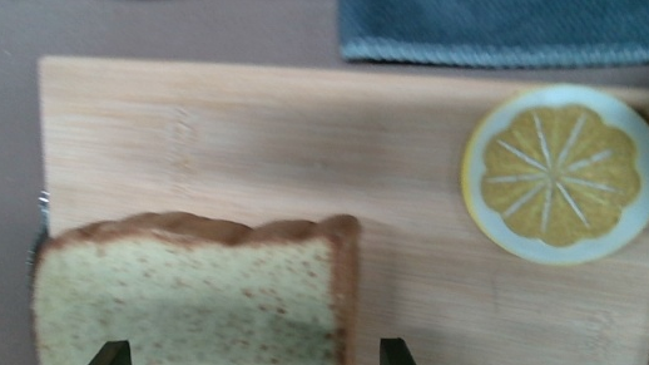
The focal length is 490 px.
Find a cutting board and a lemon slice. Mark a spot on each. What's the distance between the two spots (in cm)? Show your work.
Cutting board: pixel (248, 144), depth ≈ 18.7 cm
Lemon slice: pixel (563, 169), depth ≈ 15.4 cm
Offset across the image ≈ 10.4 cm
Depth offset = 18.7 - 15.4 = 3.3 cm
Total distance = sqrt(offset across the image^2 + depth offset^2) = sqrt(10.4^2 + 3.3^2) = 10.9 cm
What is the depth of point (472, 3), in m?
0.162
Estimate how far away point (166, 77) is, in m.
0.191
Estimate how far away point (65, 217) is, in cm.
22.0
